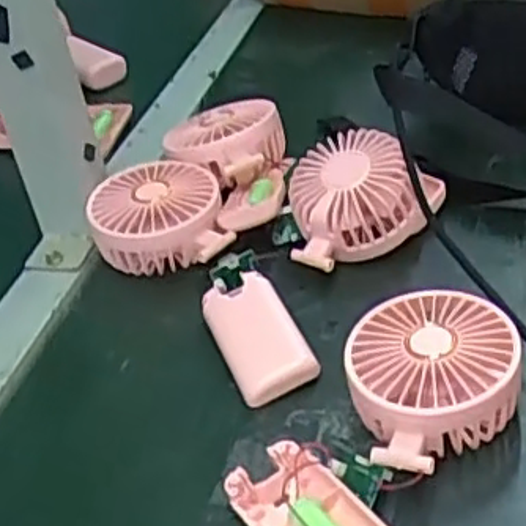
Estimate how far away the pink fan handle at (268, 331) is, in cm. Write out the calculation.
Endpoints: (217, 279), (277, 399)
Physical size ≈ 7.7 cm
Size in pixels = sqrt((277 - 217)^2 + (399 - 279)^2) = 134 px
Focal length ≈ 890 px
Distance from the camera = focal length * physical size / size in pixels = 890 * 7.7 / 134 = 51.1 cm
